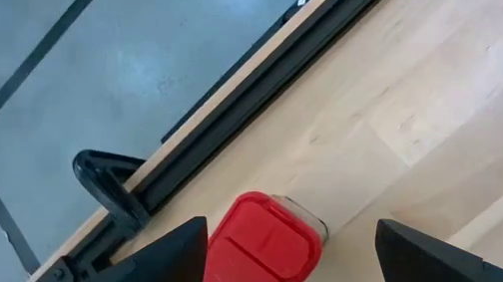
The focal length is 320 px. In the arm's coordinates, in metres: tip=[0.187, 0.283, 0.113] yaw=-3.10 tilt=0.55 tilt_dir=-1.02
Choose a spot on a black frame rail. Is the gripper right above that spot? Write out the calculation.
Black frame rail: pixel (233, 126)
Where the gripper would land: (300, 230)
Offset right in the picture: about -0.056 m
Offset up in the picture: about 0.070 m
Picture right, in the arm's axes = (cos(yaw), sin(yaw)) = (cos(-3.10), sin(-3.10)) = (-0.999, -0.042)
Picture up, in the arm's axes = (-sin(yaw), cos(yaw)) = (0.042, -0.999)
Move = offset right * picture right + offset up * picture up = -0.056 * (-0.999, -0.042) + 0.070 * (0.042, -0.999) = (0.059, -0.068) m
New position = tip + move = (0.187, 0.283) + (0.059, -0.068) = (0.246, 0.215) m
Length of the move = sqrt(0.059^2 + (-0.068)^2) = 0.090 m
Lined up (within 0.02 m)? 0.090 >= 0.02, so no
